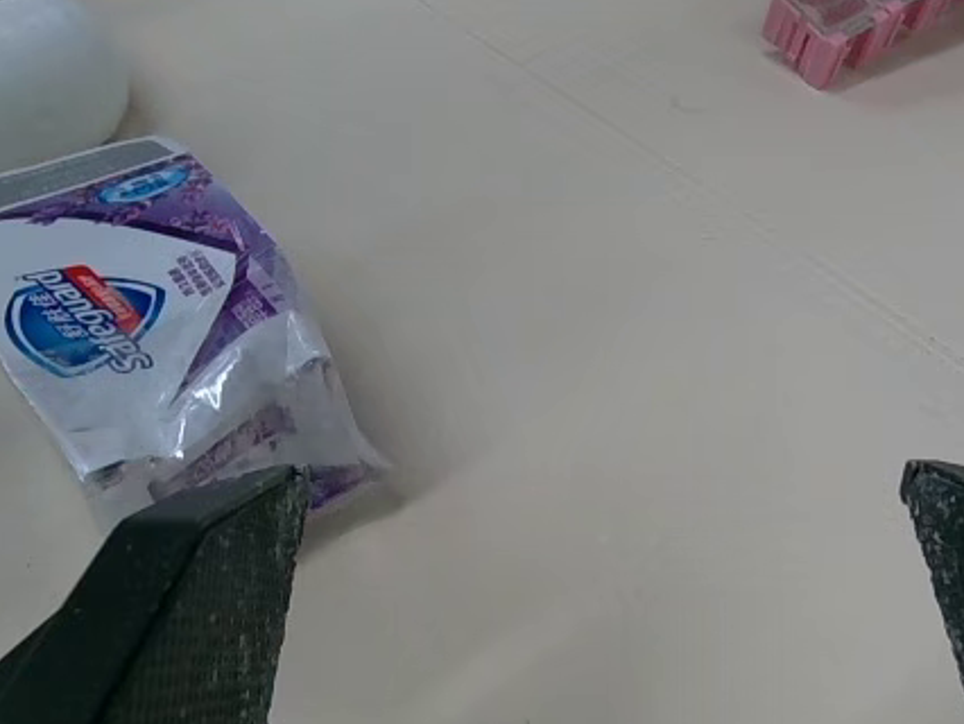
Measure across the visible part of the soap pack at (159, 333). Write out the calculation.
Actual size ~ 5.5 cm
Edges: (27, 399), (288, 269)
Size in pixels = sqrt((288 - 27)**2 + (399 - 269)**2) = 292 px
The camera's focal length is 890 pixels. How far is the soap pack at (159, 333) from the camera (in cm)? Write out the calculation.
Distance = focal length * actual size / size in pixels = 890 * 5.5 / 292 = 16.8 cm
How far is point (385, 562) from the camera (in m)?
0.168
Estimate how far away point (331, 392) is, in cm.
17.0
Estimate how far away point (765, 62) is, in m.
0.305
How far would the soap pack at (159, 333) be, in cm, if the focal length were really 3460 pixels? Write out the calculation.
Distance = focal length * actual size / size in pixels = 3460 * 5.5 / 292 = 65.2 cm
